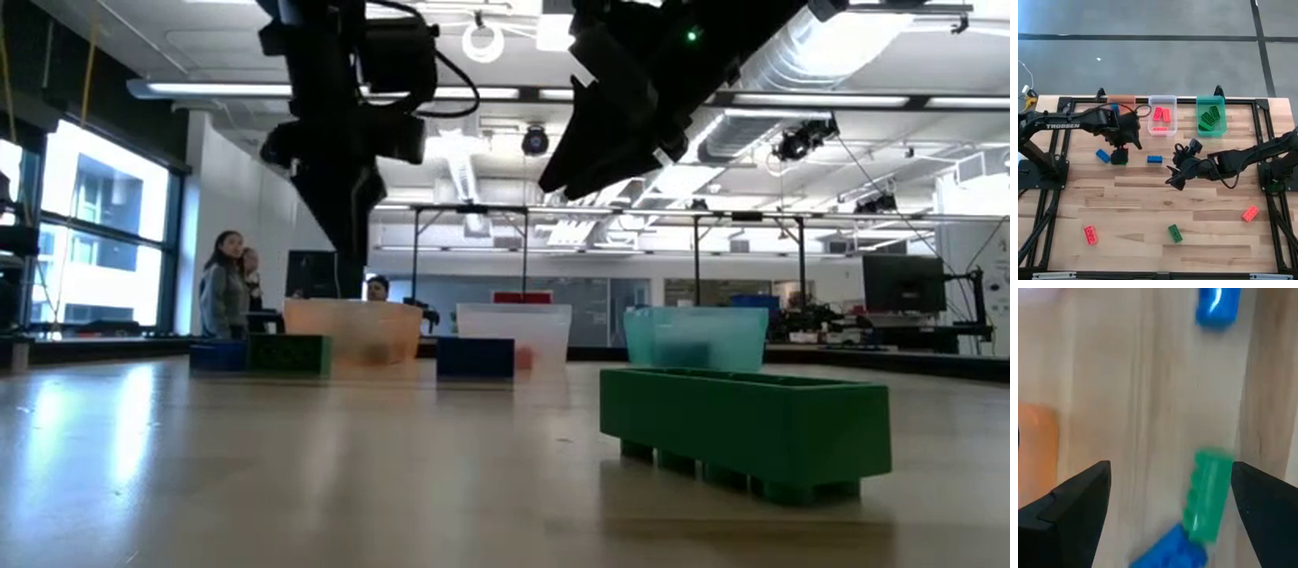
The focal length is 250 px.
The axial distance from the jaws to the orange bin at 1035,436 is 5.8 centimeters.
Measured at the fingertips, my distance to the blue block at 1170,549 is 12.4 centimeters.
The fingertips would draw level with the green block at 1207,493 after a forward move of 6.6 centimeters.
